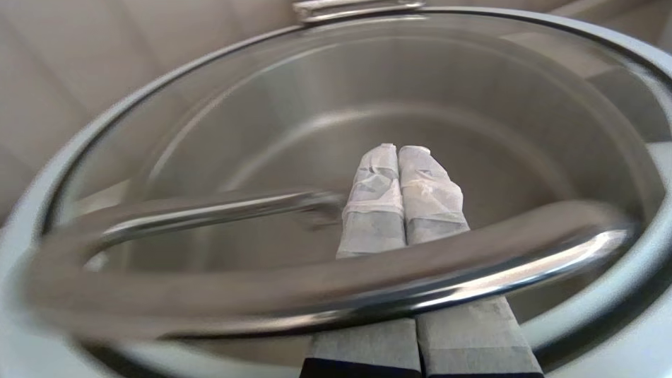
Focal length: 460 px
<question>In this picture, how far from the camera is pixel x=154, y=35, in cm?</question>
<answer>The depth is 39 cm.</answer>
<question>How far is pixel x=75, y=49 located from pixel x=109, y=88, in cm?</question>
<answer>4 cm</answer>
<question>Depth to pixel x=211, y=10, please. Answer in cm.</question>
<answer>It's about 39 cm away.</answer>
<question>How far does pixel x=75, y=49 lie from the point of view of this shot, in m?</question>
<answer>Approximately 0.38 m.</answer>
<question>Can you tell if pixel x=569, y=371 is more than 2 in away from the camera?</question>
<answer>Yes</answer>
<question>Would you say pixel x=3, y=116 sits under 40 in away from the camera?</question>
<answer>Yes</answer>
